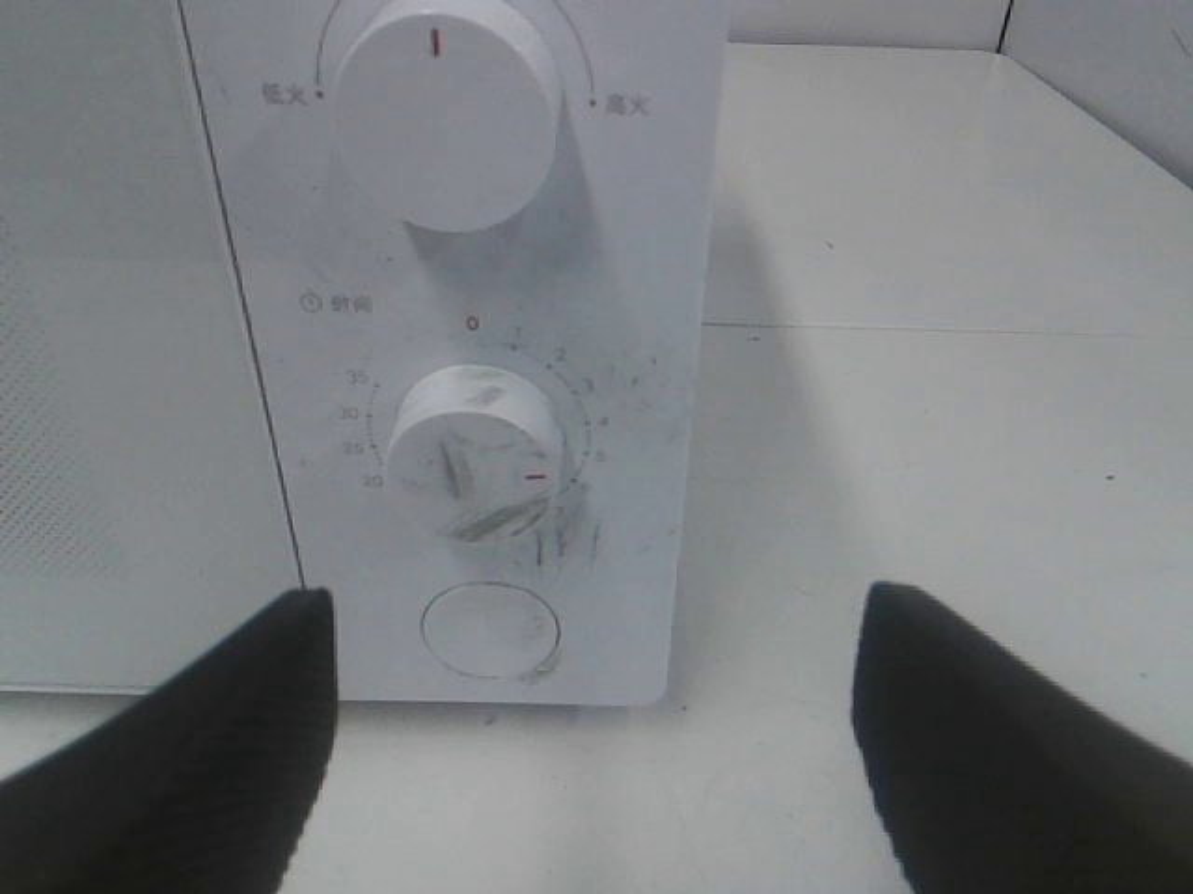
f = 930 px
**Tell me how wide the round button is. (in mm)**
35 mm

**Which is closer to where the photo was taken from, the power knob at 440,103 or the round button?**
the power knob

**Please estimate how far the power knob at 440,103 lies from the timer knob at 470,451. (in mm)**
69 mm

